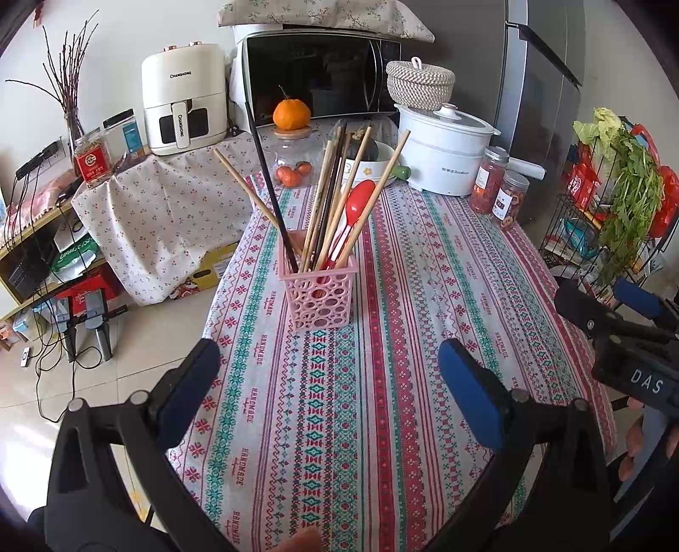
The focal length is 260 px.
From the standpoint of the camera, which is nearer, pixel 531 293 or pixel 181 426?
pixel 181 426

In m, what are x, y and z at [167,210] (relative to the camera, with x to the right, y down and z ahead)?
(-0.432, -0.154, 0.598)

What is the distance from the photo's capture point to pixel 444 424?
8.50 inches

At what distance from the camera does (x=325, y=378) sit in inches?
10.39

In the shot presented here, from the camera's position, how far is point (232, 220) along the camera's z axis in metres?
0.73

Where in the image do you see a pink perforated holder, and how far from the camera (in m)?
(319, 293), 0.267 m

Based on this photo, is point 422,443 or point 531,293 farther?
point 531,293

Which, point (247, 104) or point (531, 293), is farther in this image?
point (247, 104)

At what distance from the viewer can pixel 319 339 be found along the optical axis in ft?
0.99

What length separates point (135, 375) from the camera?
530mm

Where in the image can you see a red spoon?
(355,212)

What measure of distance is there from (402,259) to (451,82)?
0.43 meters

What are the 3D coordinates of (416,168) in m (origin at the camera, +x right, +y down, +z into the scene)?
(0.192, -0.215, 0.520)

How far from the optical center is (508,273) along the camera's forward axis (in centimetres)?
37.1

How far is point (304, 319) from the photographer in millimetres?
291

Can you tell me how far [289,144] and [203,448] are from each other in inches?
21.27

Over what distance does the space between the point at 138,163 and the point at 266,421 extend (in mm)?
664

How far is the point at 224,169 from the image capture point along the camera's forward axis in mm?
625

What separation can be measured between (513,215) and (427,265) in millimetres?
252
